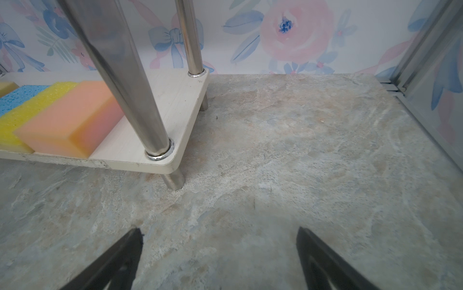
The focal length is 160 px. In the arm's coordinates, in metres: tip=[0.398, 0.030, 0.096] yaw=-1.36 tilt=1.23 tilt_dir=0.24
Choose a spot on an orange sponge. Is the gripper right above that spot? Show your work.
Orange sponge: pixel (68, 130)
Spot straight below the gripper: (224, 267)
Error right in the image: about -0.142 m
Error up in the image: about 0.091 m
Image right, in the arm's axes = (cos(yaw), sin(yaw)) = (cos(-1.36), sin(-1.36)) = (0.209, -0.978)
Image up, in the arm's axes = (-sin(yaw), cos(yaw)) = (0.978, 0.209)
Move = error right * image right + error up * image up = -0.142 * (0.209, -0.978) + 0.091 * (0.978, 0.209) = (0.059, 0.158) m
Target = tip + move = (0.398, 0.030) + (0.059, 0.158) = (0.457, 0.188) m
Length of the move = sqrt(0.059^2 + 0.158^2) = 0.169 m
Lined up (within 0.02 m)? 0.169 >= 0.02, so no
